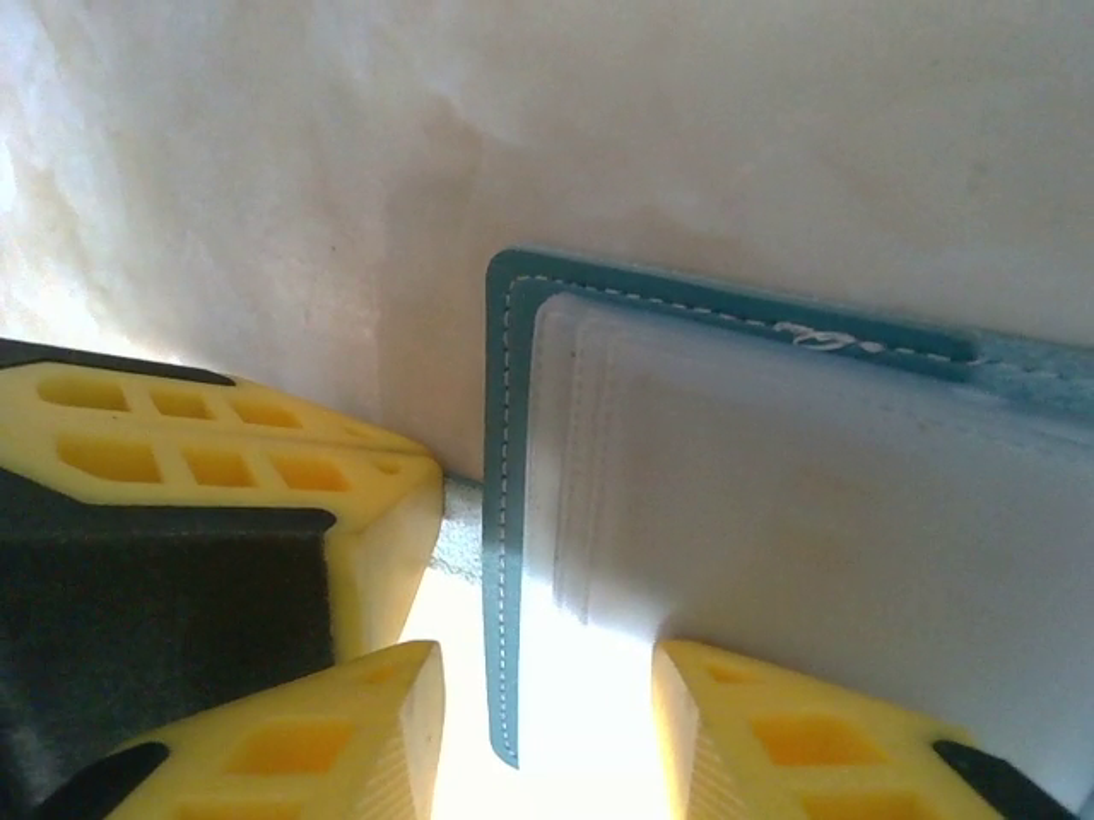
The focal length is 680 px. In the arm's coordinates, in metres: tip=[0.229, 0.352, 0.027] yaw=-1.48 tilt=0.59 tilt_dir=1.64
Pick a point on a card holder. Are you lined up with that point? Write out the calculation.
Card holder: at (501, 513)
Going straight down, the gripper lands at: (586, 631)
Gap right in the picture: about -0.018 m
Gap up in the picture: about 0.014 m
Picture right, in the arm's axes = (cos(yaw), sin(yaw)) = (cos(-1.48), sin(-1.48)) = (0.091, -0.996)
Picture up, in the arm's axes = (-sin(yaw), cos(yaw)) = (0.996, 0.091)
Move = gap right * picture right + gap up * picture up = -0.018 * (0.091, -0.996) + 0.014 * (0.996, 0.091) = (0.012, 0.019) m
New position = tip + move = (0.229, 0.352) + (0.012, 0.019) = (0.241, 0.371) m
Length of the move = sqrt(0.012^2 + 0.019^2) = 0.022 m
Lined up (within 0.02 m)? 0.022 >= 0.02, so no
